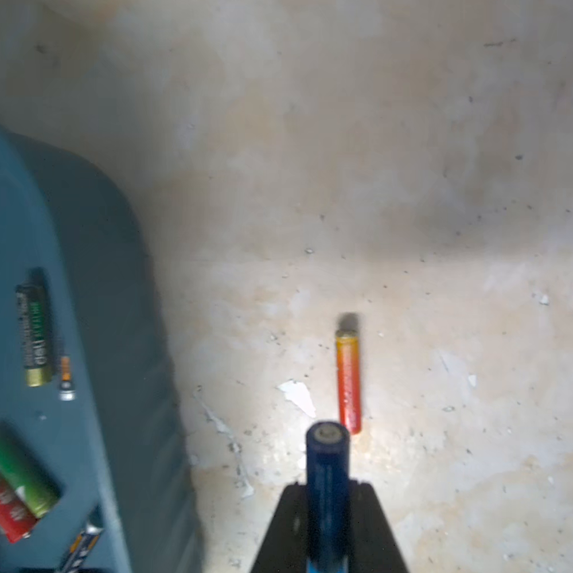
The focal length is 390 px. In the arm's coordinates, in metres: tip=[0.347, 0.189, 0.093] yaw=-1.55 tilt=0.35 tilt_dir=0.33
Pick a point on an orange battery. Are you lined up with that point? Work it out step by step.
Orange battery: at (349, 381)
Going straight down, the gripper lands at: (312, 508)
Gap right in the image: about 0.007 m
Gap up in the image: about 0.006 m
Image right, in the arm's axes = (cos(yaw), sin(yaw)) = (cos(-1.55), sin(-1.55)) = (0.021, -1.000)
Image up, in the arm's axes = (-sin(yaw), cos(yaw)) = (1.000, 0.021)
Move = gap right * image right + gap up * image up = 0.007 * (0.021, -1.000) + 0.006 * (1.000, 0.021) = (0.006, -0.007) m
New position = tip + move = (0.347, 0.189) + (0.006, -0.007) = (0.353, 0.182) m
Length of the move = sqrt(0.006^2 + (-0.007)^2) = 0.009 m
Lined up (within 0.02 m)? 0.009 < 0.02, so yes
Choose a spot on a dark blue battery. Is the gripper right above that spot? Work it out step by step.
Dark blue battery: at (326, 468)
Going straight down, the gripper lands at: (312, 508)
Gap right in the image: about 0.004 m
Gap up in the image: about 0.018 m
Image right, in the arm's axes = (cos(yaw), sin(yaw)) = (cos(-1.55), sin(-1.55)) = (0.021, -1.000)
Image up, in the arm's axes = (-sin(yaw), cos(yaw)) = (1.000, 0.021)
Move = gap right * image right + gap up * image up = 0.004 * (0.021, -1.000) + 0.018 * (1.000, 0.021) = (0.018, -0.004) m
New position = tip + move = (0.347, 0.189) + (0.018, -0.004) = (0.365, 0.185) m
Length of the move = sqrt(0.018^2 + (-0.004)^2) = 0.018 m
Lined up (within 0.02 m)? 0.018 < 0.02, so yes
